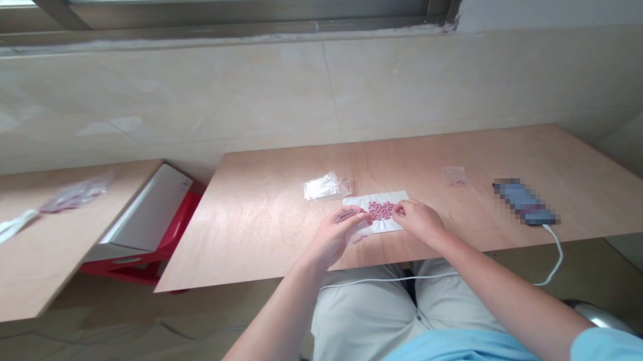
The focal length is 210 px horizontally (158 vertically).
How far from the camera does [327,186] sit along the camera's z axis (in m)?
0.568

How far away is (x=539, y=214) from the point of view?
0.358 m

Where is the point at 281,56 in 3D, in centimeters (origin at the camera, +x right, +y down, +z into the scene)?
(-8.6, -37.6, 50.1)

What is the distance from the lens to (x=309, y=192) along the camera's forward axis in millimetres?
582

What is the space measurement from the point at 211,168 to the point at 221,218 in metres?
0.378

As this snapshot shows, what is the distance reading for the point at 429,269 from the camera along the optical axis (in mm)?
431

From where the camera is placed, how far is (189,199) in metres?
0.875

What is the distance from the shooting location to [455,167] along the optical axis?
1.775ft

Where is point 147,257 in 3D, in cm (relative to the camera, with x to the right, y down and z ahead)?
(-68.3, 41.4, 103.3)

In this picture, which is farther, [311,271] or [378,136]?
[378,136]

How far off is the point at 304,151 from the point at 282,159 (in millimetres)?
77

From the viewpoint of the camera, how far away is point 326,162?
66.7 cm

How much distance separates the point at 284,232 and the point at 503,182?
0.582m

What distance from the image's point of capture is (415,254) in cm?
40.1

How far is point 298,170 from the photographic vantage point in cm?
66.4

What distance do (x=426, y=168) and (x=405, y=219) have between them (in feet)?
0.856

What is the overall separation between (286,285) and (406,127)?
624 millimetres

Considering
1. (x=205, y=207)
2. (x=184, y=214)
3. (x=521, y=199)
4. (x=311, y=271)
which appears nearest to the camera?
(x=311, y=271)

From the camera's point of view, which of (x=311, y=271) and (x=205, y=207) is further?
(x=205, y=207)

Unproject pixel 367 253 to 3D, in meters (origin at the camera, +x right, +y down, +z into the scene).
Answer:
(0.097, 0.205, 0.429)

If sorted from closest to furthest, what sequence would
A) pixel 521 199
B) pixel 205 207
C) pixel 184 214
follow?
pixel 521 199, pixel 205 207, pixel 184 214

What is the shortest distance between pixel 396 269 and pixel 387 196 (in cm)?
25.2

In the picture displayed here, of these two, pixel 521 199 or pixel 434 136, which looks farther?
pixel 434 136
